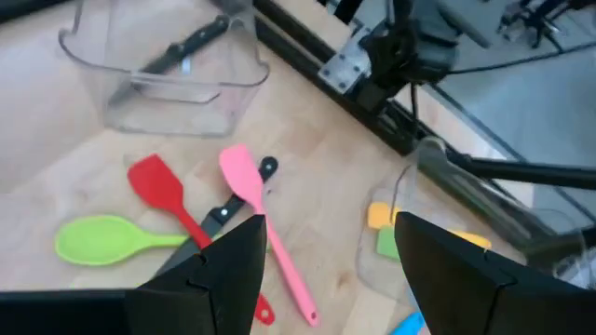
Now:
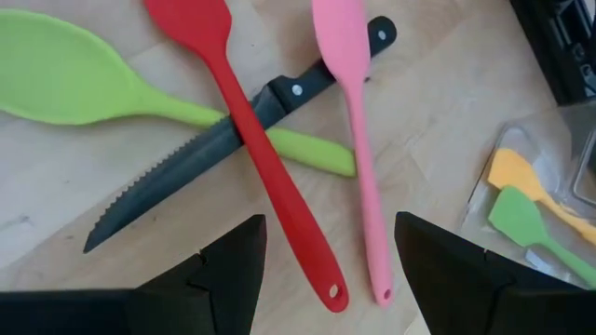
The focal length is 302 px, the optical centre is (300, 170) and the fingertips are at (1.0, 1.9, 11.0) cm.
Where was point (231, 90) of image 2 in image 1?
[189, 223]
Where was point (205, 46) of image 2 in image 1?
[171, 204]
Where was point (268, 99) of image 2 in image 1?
[210, 221]
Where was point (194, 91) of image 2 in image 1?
[170, 229]
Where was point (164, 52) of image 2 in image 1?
[152, 213]
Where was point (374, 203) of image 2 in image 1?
[286, 263]
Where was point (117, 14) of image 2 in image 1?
[126, 201]
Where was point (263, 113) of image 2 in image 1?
[208, 229]
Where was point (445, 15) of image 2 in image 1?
[310, 139]
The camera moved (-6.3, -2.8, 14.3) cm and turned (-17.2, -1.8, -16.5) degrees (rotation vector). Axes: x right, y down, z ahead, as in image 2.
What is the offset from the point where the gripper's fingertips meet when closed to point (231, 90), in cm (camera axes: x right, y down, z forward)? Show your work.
Match in image 1: (189, 223)
Lens distortion: small
Corrected for the turn = (189, 223) rotated by (17.2, 1.8, 16.5) degrees = (201, 100)
Shift in x = 201 - 231 = -30 px
Pixels from centre = 201 - 300 = -99 px
Depth = (focal length × move right - pixels from centre × move ahead) / shift = (302 × (-6.3) - (-99) × 14.3) / (-30) = (-1902.6 - (-1415.7)) / (-30) = -486.9 / (-30) = 16.2 cm
Right of the camera = (x - centre x) × depth / focal length = (231 - 300) × 16.2 / 302 = -3.7 cm
Down from the camera = (y - centre y) × depth / focal length = (90 - 170) × 16.2 / 302 = -4.3 cm
From the fingertips = (right, down, depth) - fingertips = (-3.7, -4.3, 16.2) - (1.0, 1.9, 11.0) = (-4.7, -6.2, 5.2) cm
If I closed now, would that point be between the fingertips? no
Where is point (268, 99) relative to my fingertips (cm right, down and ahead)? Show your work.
Match in image 1: (210, 221)
Lens distortion: small
Corrected for the turn = (210, 221) rotated by (17.2, 1.8, 16.5) degrees = (222, 104)
Shift in x = 222 - 268 = -46 px
Pixels from centre = 222 - 300 = -78 px
Depth = (focal length × move right - pixels from centre × move ahead) / shift = (302 × (-6.3) - (-78) × 14.3) / (-46) = (-1902.6 - (-1115.4)) / (-46) = -787.2 / (-46) = 17.1 cm
Right of the camera = (x - centre x) × depth / focal length = (268 - 300) × 17.1 / 302 = -1.8 cm
Down from the camera = (y - centre y) × depth / focal length = (99 - 170) × 17.1 / 302 = -4.0 cm
From the fingertips = (right, down, depth) - fingertips = (-1.8, -4.0, 17.1) - (1.0, 1.9, 11.0) = (-2.8, -5.9, 6.1) cm
If I closed now, would that point be between the fingertips? no
